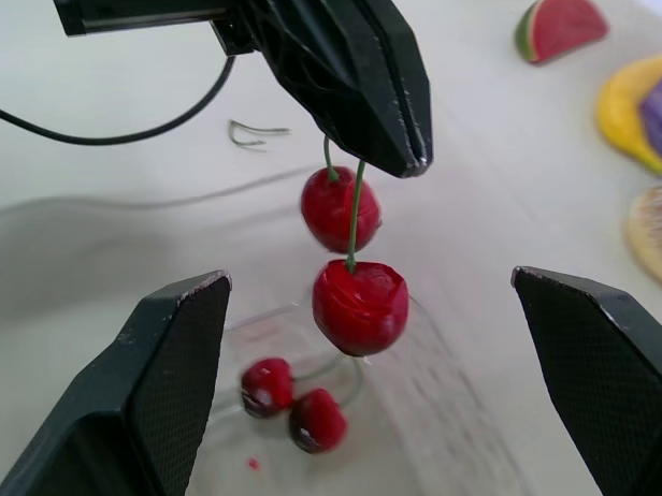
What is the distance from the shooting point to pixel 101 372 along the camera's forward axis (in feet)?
0.202

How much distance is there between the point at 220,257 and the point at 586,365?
9.97 inches

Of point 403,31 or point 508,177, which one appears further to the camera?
point 508,177

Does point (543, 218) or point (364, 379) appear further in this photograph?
point (543, 218)

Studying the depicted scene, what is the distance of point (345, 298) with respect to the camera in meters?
0.110

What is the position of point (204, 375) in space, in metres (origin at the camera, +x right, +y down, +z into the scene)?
(-0.025, 0.025, 0.083)

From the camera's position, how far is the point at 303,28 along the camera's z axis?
92 millimetres

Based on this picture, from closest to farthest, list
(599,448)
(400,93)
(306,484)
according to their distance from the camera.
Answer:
(599,448) < (400,93) < (306,484)

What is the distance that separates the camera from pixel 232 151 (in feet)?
1.154

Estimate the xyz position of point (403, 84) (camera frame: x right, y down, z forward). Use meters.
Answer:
(0.016, -0.035, 0.091)

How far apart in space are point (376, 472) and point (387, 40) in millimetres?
215

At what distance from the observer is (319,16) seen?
3.63 inches

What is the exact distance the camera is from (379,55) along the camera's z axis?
92 millimetres

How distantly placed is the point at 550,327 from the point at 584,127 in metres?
0.406

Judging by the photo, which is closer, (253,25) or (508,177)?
(253,25)

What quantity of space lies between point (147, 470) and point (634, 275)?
361 mm

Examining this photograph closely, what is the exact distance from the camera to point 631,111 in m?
0.399

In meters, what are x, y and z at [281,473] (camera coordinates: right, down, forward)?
(-0.027, 0.121, 0.224)

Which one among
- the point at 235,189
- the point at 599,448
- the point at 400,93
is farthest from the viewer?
the point at 235,189

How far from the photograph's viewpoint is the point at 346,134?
0.323 ft

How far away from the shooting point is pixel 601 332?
70mm

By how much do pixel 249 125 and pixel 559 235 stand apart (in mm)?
272
